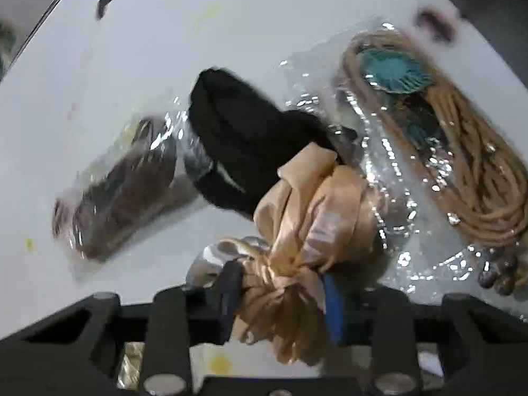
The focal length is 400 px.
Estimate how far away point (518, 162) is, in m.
0.131
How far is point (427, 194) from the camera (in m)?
0.157
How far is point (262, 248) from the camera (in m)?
0.140
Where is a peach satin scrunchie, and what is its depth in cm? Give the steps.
Position in the image: (317, 218)
Opposite edges: (253, 342), (339, 165)
Size in the image = sqrt((339 - 253)^2 + (342 - 165)^2) = 197 px
True size ≈ 6.9 cm
Depth = focal length * true size / size in the image = 400 * 6.9 / 197 = 14.0 cm
